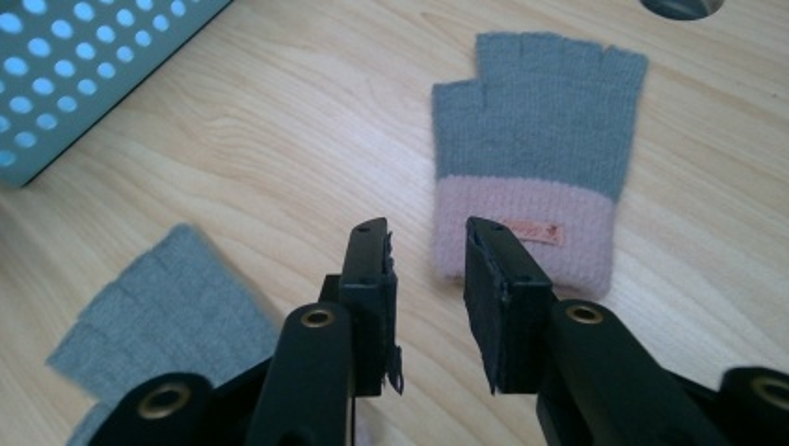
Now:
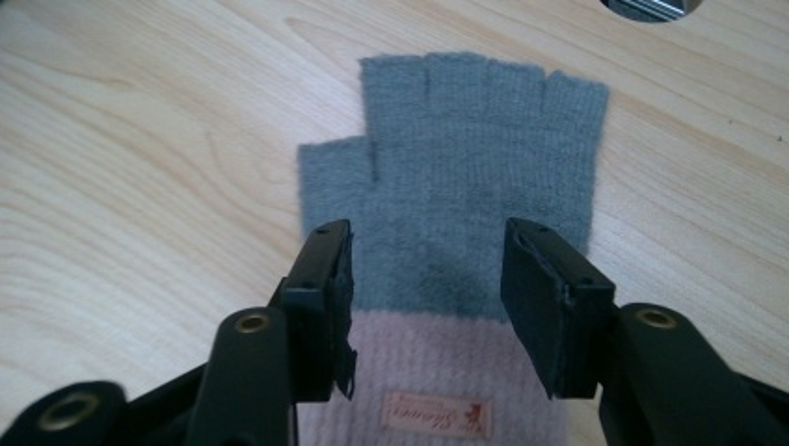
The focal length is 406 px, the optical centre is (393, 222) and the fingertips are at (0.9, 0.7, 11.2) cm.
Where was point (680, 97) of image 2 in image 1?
[700, 67]
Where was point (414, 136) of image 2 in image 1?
[511, 81]
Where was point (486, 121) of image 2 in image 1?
[561, 74]
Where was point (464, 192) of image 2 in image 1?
[546, 113]
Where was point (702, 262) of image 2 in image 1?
[713, 170]
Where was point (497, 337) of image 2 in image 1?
[567, 193]
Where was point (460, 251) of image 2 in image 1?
[543, 144]
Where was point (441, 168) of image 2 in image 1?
[530, 99]
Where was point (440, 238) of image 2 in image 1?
[530, 136]
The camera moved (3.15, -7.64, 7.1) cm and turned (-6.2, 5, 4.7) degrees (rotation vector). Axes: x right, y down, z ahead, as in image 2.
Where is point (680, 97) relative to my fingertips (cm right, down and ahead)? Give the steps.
Match in image 1: (700, 67)
Lens distortion: small
Without the rotation = (700, 67) rotated by (6.2, -5, -4.7) degrees = (646, 2)
Disparity in y = 2 − 97 = -95 px
Pixels from centre = 2 − 222 = -220 px
Depth = (focal length × move down − pixels from centre × move ahead) / disparity = (406 × (-7.64) − (-220) × 7.1) / (-95) = (-3101.84 − (-1562)) / (-95) = -1539.84 / (-95) = 16.2 cm
Right of the camera ≈ 11.6 cm
Down from the camera ≈ -5.1 cm
From the fingertips = (right, down, depth) − fingertips = (11.6, -5.1, 16.2) − (0.9, 0.7, 11.2) = (10.7, -5.8, 5.0) cm
Would closing now pinch that exact spot? no
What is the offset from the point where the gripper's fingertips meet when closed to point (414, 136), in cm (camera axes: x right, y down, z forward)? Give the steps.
Match in image 1: (511, 81)
Lens distortion: small
Without the rotation = (511, 81) rotated by (6.2, -5, -4.7) degrees = (464, 25)
Disparity in y = 25 − 136 = -111 px
Pixels from centre = 25 − 222 = -197 px
Depth = (focal length × move down − pixels from centre × move ahead) / disparity = (406 × (-7.64) − (-197) × 7.1) / (-111) = (-3101.84 − (-1398.7)) / (-111) = -1703.14 / (-111) = 15.3 cm
Right of the camera = (x − centre x) × depth / focal length = (414 − 393) × 15.3 / 406 = 0.8 cm
Down from the camera = (y − centre y) × depth / focal length = (136 − 222) × 15.3 / 406 = -3.2 cm
From the fingertips = (right, down, depth) − fingertips = (0.8, -3.2, 15.3) − (0.9, 0.7, 11.2) = (-0.1, -3.9, 4.1) cm
Would closing now pinch that exact spot? no
